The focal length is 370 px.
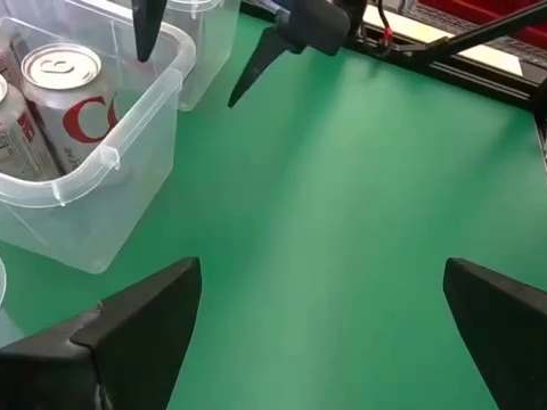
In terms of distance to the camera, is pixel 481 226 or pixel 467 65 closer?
pixel 481 226

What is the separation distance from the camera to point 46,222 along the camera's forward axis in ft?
0.835

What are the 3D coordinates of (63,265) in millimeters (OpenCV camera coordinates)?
(-179, 52, 322)

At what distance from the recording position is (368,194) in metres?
0.430

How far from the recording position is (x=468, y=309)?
92 millimetres

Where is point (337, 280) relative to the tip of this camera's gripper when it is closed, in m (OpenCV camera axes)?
(0.048, 0.054, 0.249)

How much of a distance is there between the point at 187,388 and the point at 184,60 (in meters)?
0.248

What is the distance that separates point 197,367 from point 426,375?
20.0 cm

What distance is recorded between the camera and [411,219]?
0.421m

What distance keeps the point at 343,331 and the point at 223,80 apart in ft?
1.160

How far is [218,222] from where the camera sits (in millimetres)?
372

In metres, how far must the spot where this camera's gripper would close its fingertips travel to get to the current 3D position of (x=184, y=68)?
0.219

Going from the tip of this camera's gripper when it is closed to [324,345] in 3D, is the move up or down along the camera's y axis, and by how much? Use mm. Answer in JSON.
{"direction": "down", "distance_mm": 103}

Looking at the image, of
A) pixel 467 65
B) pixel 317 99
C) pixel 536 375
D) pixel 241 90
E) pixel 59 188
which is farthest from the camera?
pixel 467 65

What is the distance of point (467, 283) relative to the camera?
0.303ft

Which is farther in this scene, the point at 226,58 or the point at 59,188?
the point at 226,58

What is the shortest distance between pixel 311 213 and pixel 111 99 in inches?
8.61

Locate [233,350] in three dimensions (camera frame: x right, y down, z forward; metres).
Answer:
(-0.033, 0.120, 0.305)

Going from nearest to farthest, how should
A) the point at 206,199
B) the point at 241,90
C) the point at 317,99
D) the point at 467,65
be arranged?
the point at 241,90 < the point at 206,199 < the point at 317,99 < the point at 467,65

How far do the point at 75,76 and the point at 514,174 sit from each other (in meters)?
0.535

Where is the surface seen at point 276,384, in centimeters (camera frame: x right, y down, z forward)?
(0.3, 14.5, 29.6)

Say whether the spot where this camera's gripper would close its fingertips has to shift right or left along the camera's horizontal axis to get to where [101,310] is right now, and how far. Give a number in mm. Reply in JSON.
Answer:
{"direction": "left", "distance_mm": 49}

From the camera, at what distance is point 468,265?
95 millimetres

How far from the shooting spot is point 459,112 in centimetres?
55.9

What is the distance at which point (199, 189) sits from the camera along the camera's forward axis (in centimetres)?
39.2

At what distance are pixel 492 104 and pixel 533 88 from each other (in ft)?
0.291

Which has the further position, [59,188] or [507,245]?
[507,245]
